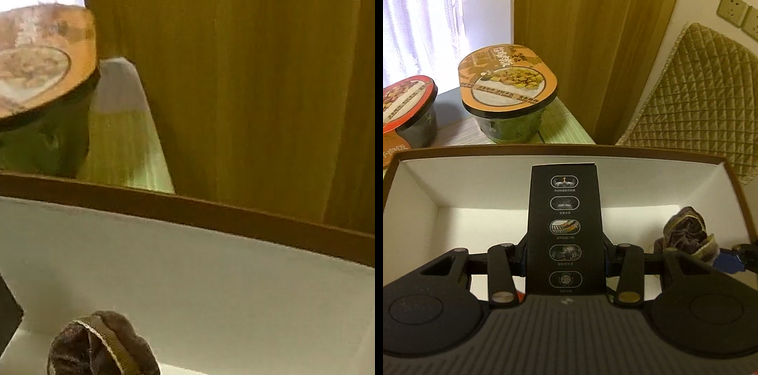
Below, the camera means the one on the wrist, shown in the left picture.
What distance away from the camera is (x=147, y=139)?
419mm

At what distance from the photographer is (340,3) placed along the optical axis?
55.3 centimetres

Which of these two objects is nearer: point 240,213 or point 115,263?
point 240,213

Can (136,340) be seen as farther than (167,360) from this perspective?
No

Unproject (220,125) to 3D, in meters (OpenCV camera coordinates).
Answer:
(0.039, -0.074, 0.624)

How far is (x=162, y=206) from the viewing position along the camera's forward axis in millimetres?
193

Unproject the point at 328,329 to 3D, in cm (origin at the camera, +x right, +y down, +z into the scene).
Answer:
(5.9, 5.5, 20.5)

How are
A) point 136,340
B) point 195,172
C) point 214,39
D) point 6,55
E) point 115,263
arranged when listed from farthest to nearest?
point 195,172
point 214,39
point 6,55
point 115,263
point 136,340

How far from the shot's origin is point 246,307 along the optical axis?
21.2 cm

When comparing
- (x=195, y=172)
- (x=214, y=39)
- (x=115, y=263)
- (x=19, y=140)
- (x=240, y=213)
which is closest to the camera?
(x=240, y=213)

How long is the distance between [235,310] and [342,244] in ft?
0.20

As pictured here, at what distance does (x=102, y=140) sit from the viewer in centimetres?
41.4

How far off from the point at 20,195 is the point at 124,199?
0.05 metres

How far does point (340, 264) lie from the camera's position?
0.596 ft

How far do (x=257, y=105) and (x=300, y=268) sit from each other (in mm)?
447

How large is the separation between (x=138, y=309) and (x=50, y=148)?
0.14 m

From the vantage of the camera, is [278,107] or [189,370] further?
[278,107]

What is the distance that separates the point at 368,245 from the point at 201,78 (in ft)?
1.40

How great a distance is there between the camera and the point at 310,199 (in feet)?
2.41

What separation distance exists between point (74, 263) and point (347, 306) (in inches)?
4.60

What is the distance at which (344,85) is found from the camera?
0.62 meters

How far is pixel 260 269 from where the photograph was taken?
19.6 cm

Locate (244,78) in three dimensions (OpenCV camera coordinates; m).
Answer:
(0.066, -0.125, 0.590)
